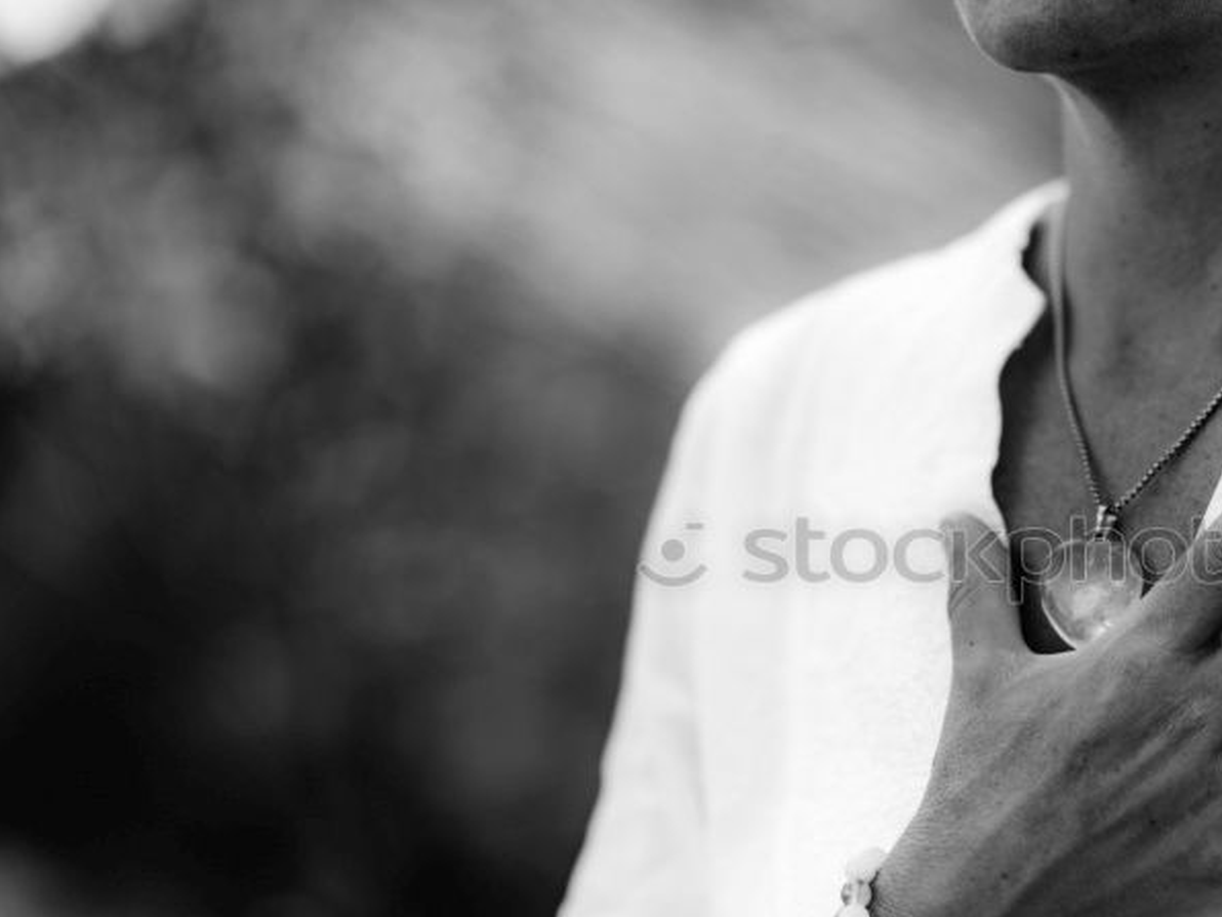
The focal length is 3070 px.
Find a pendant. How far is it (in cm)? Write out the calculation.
Position in the image: (1089, 585)
Edge pixels: (1065, 641), (1112, 515)
Size in pixels = sqrt((1112 - 1065)**2 + (641 - 515)**2) = 134 px
Actual size ~ 3.7 cm
Depth = focal length * actual size / size in pixels = 3070 * 3.7 / 134 = 84.8 cm
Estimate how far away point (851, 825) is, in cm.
85.3
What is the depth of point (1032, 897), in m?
0.786
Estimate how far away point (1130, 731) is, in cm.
78.5
